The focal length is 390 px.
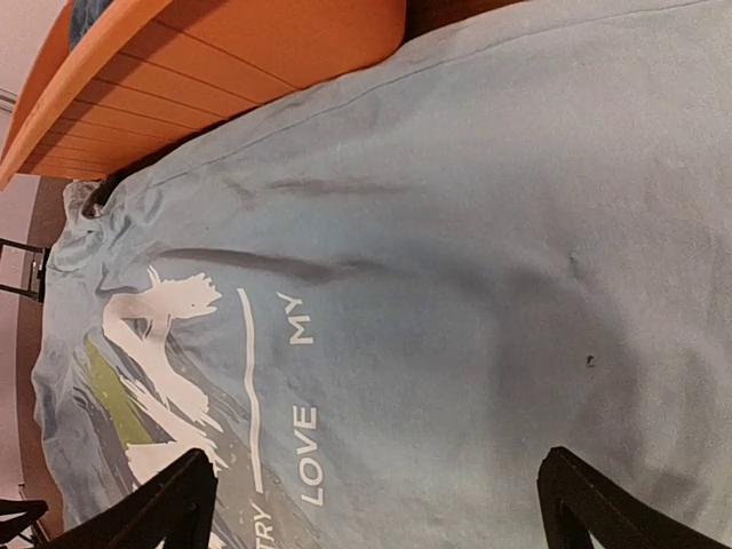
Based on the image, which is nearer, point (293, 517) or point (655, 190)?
point (655, 190)

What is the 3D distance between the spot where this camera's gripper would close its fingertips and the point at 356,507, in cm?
5.3

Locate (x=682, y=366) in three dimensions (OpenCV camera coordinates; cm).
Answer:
(9.3, 2.8, 8.8)

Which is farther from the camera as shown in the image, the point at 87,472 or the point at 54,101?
the point at 87,472

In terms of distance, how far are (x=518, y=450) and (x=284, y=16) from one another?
161mm

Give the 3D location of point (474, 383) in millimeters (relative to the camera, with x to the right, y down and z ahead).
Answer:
(33, 36, 119)

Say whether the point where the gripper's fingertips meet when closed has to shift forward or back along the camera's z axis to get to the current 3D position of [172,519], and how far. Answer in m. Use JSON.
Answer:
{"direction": "back", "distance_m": 0.023}

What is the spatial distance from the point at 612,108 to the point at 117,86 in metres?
0.20

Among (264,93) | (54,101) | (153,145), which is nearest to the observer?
(54,101)

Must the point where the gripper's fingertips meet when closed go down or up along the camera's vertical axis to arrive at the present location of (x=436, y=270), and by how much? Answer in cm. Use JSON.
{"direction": "up", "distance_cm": 5.5}

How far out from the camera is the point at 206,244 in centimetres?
19.2

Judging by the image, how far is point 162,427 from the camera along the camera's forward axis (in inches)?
7.56

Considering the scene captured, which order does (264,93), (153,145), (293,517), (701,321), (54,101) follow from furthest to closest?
(153,145) → (264,93) → (293,517) → (54,101) → (701,321)

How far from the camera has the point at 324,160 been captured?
6.32 inches

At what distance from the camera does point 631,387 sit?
0.10 m

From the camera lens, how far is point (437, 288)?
12.9 centimetres

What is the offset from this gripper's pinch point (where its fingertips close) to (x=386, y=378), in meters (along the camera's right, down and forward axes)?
(0.003, -0.017, 0.042)

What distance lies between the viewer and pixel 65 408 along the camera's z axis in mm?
264

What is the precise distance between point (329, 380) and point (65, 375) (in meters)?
0.30

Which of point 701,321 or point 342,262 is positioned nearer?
point 701,321

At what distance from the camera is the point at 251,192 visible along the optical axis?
0.18 m

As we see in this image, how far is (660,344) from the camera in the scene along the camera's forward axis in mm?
92

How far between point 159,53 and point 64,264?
30.2 cm

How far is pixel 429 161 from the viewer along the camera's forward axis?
5.40 inches

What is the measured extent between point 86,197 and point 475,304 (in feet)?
1.07

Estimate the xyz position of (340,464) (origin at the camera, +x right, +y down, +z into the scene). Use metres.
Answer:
(-0.012, 0.074, 0.137)

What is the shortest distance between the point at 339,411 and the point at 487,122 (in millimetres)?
119
